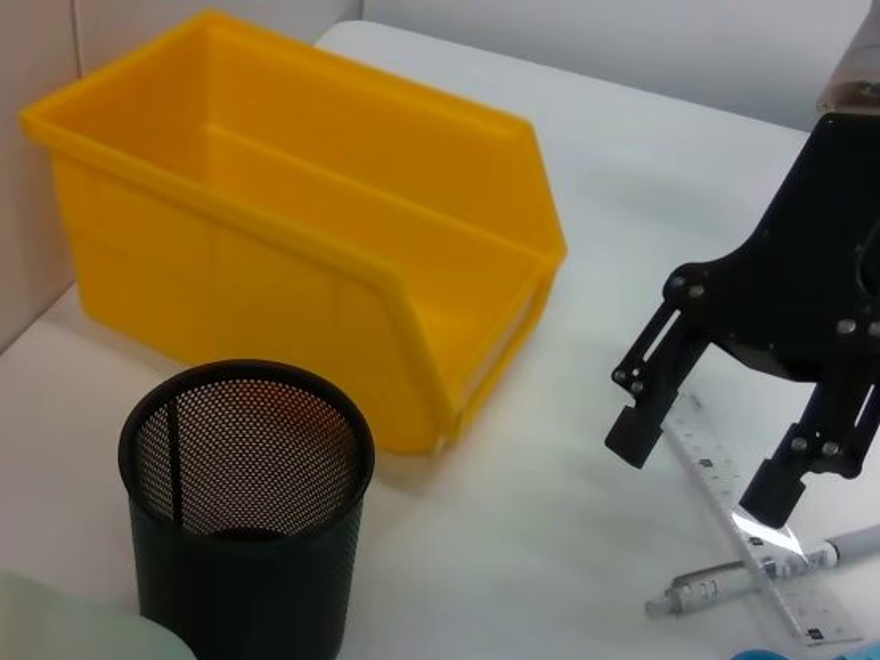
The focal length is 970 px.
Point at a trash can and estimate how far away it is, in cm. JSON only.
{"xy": [247, 614], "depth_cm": 31.5}
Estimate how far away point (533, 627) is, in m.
0.401
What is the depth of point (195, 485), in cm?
37.6
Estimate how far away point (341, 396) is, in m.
0.337
